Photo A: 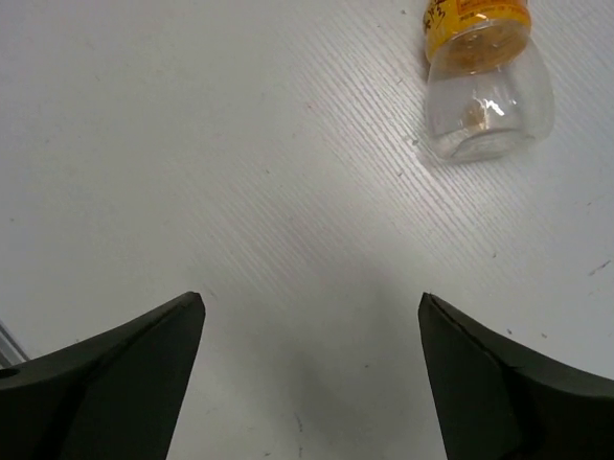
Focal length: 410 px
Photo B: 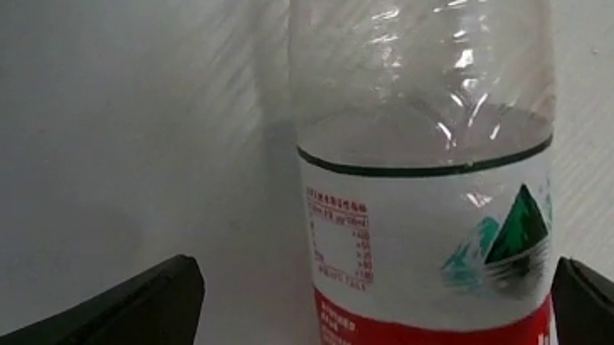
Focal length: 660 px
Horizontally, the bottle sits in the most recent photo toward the right.
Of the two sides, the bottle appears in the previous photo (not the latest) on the right.
